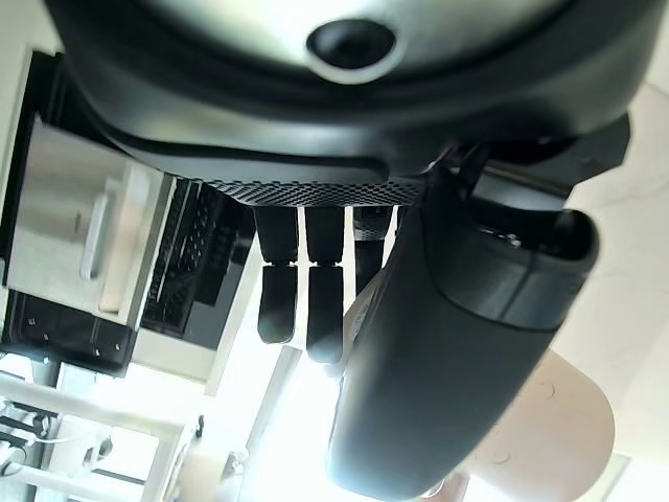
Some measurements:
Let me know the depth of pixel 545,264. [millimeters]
52 millimeters
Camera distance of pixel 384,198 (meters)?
0.107 meters
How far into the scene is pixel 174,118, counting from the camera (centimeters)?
4.7 centimeters
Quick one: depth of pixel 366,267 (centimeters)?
16.2 centimeters
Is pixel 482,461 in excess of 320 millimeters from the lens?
no
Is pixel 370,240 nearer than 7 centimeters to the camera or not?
no
